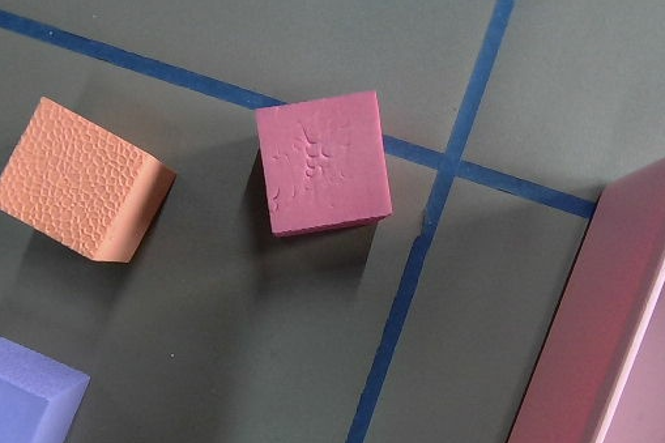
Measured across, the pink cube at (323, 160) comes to 5.6 cm.
